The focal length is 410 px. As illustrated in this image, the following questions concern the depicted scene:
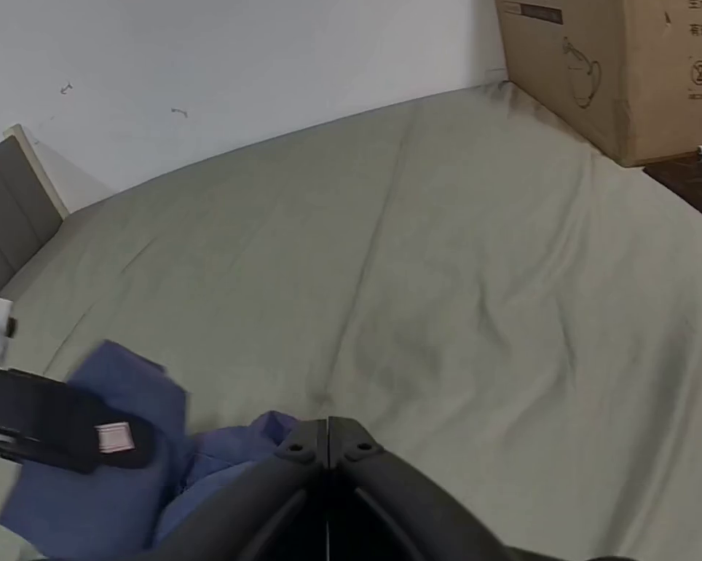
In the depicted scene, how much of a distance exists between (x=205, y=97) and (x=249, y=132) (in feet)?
0.539

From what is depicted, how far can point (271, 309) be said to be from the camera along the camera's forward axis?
0.496 metres

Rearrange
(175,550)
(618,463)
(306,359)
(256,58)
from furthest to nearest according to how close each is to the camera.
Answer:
(256,58)
(306,359)
(618,463)
(175,550)

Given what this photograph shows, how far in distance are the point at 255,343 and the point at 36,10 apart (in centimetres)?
124.7

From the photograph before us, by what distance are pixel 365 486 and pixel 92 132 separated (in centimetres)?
137.8

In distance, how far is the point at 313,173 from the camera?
79.9 cm

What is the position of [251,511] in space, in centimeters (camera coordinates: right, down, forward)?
(-1.8, 4.4, 7.0)

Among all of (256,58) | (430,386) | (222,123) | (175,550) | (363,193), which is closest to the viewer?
(175,550)

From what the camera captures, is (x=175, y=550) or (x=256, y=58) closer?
(x=175, y=550)

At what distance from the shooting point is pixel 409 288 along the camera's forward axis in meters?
0.462

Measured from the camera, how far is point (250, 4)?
0.880m

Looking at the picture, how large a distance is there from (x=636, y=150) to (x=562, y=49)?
251 mm

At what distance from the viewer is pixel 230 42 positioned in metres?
0.942

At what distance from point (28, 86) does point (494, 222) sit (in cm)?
139.9

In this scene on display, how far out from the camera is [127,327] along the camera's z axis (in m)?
0.551

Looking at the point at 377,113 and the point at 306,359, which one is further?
the point at 377,113

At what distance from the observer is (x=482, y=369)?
0.355 metres

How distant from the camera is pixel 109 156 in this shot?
3.701ft

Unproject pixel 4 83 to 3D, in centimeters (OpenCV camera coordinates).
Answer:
(-114.1, -63.9, 92.9)

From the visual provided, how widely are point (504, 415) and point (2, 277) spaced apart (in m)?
1.268

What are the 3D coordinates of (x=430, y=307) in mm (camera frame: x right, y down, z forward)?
(83, 29, 432)

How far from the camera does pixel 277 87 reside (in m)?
1.025
